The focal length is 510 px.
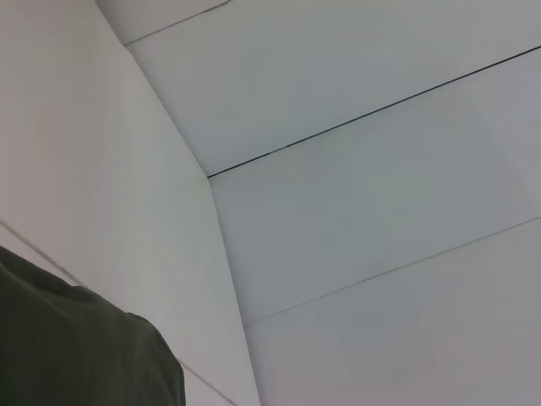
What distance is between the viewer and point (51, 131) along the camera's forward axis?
1.623 feet

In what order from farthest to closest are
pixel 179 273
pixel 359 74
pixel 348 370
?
pixel 359 74, pixel 348 370, pixel 179 273

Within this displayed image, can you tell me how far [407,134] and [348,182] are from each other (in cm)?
16.2

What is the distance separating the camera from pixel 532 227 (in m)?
0.927

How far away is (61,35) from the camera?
618 mm

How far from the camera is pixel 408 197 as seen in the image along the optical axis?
1028 millimetres

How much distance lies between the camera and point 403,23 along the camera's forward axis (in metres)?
0.999

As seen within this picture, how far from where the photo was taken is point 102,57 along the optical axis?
748mm

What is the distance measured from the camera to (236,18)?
920mm

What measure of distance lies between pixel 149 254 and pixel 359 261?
491 mm

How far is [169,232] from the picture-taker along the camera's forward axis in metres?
0.744

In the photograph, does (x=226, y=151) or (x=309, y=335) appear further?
(x=226, y=151)

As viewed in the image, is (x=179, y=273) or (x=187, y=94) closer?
(x=179, y=273)

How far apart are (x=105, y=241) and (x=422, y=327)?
59.8 cm

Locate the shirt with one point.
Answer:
[80,347]

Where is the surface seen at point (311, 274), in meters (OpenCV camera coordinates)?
(0.092, 0.134, 1.011)

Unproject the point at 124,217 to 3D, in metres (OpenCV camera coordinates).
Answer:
(-0.161, 0.013, 0.594)

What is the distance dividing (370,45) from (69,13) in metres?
0.578
